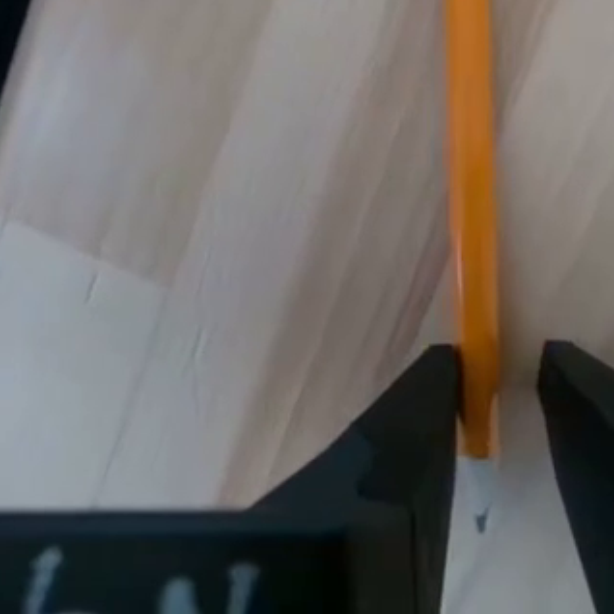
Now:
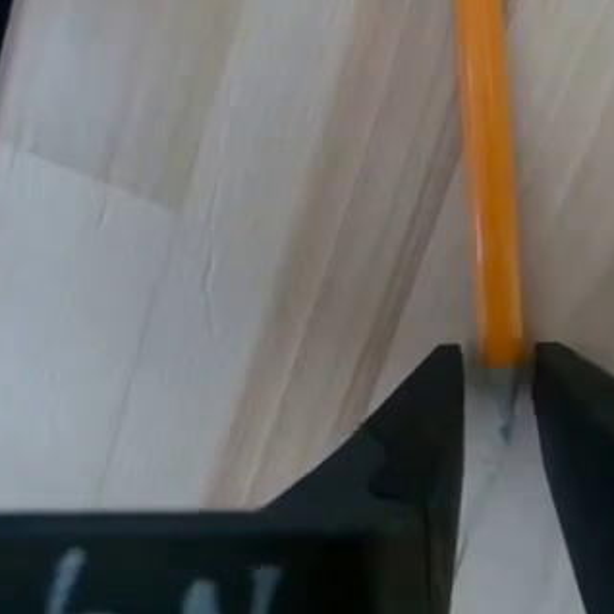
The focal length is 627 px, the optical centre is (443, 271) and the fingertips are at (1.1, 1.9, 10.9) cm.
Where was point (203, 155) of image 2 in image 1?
[196, 234]
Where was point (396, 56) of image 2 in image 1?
[392, 150]
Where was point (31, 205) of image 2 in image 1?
[19, 275]
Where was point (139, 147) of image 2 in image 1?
[131, 225]
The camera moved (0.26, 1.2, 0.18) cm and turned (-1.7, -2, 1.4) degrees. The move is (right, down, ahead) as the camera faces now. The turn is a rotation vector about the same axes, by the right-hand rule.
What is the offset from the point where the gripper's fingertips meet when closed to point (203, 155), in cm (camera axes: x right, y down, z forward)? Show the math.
Match in image 1: (196, 234)
Lens distortion: small
Without the rotation = (196, 234) rotated by (1.7, 2, -1.4) degrees = (219, 222)
Disparity in y = 222 - 155 = 67 px
Pixels from centre = 222 - 271 = -49 px
Depth = (focal length · move down - pixels from centre · move ahead) / disparity = (627 · 1.2 - (-49) · 0.18) / 67 = (752.4 - (-8.82)) / 67 = 761.22 / 67 = 11.4 cm
Right of the camera = (x - centre x) · depth / focal length = (203 - 443) · 11.4 / 627 = -4.4 cm
Down from the camera = (y - centre y) · depth / focal length = (155 - 271) · 11.4 / 627 = -2.1 cm
From the fingertips = (right, down, depth) - fingertips = (-4.4, -2.1, 11.4) - (1.1, 1.9, 10.9) = (-5.5, -4.0, 0.5) cm
Would the fingertips close on that exact spot? no
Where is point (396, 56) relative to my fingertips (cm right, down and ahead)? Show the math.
Match in image 1: (392, 150)
Lens distortion: small
Without the rotation = (392, 150) rotated by (1.7, 2, -1.4) degrees = (411, 132)
Disparity in y = 132 - 56 = 76 px
Pixels from centre = 132 - 271 = -139 px
Depth = (focal length · move down - pixels from centre · move ahead) / disparity = (627 · 1.2 - (-139) · 0.18) / 76 = (752.4 - (-25.02)) / 76 = 777.42 / 76 = 10.2 cm
Right of the camera = (x - centre x) · depth / focal length = (396 - 443) · 10.2 / 627 = -0.8 cm
Down from the camera = (y - centre y) · depth / focal length = (56 - 271) · 10.2 / 627 = -3.5 cm
From the fingertips = (right, down, depth) - fingertips = (-0.8, -3.5, 10.2) - (1.1, 1.9, 10.9) = (-1.9, -5.4, -0.7) cm
Would the fingertips close on that exact spot? no
